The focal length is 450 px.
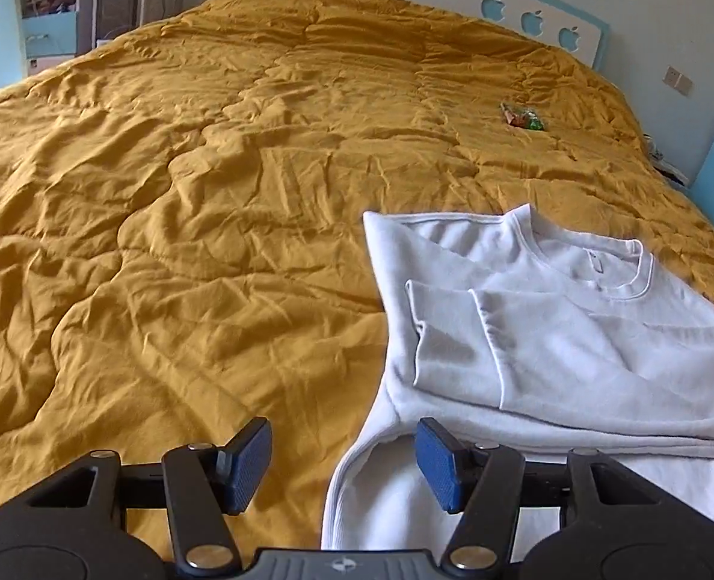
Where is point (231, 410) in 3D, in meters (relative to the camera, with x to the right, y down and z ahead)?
(-0.062, 0.059, 0.210)

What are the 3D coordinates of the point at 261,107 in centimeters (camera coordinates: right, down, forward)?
(-13.9, -27.1, 61.7)

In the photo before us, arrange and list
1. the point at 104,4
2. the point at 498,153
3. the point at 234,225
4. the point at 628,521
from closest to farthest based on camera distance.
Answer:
the point at 628,521, the point at 234,225, the point at 498,153, the point at 104,4

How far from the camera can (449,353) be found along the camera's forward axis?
27.5 cm

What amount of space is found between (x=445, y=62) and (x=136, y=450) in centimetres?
138.7

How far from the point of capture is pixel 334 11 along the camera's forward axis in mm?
1190

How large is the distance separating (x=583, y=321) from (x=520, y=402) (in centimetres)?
13.0

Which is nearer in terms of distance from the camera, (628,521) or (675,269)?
(628,521)

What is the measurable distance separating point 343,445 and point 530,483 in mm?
144

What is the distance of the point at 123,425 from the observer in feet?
0.617

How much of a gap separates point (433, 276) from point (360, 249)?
0.205 ft

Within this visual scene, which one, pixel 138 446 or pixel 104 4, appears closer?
pixel 138 446

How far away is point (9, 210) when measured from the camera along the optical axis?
28.9cm

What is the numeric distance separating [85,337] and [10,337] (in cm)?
5.5

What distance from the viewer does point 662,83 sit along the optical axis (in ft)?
5.051

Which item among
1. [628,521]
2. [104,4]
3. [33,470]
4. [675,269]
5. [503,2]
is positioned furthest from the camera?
[503,2]

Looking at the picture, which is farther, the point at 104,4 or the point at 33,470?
the point at 104,4

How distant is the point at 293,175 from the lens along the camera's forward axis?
1.367 feet

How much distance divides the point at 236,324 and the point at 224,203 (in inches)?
5.46

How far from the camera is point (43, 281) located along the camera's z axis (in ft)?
0.813

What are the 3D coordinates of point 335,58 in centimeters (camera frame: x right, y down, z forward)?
(-5.2, -60.3, 105.9)

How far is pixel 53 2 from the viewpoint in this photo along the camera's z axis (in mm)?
1154

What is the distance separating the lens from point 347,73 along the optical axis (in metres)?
0.957
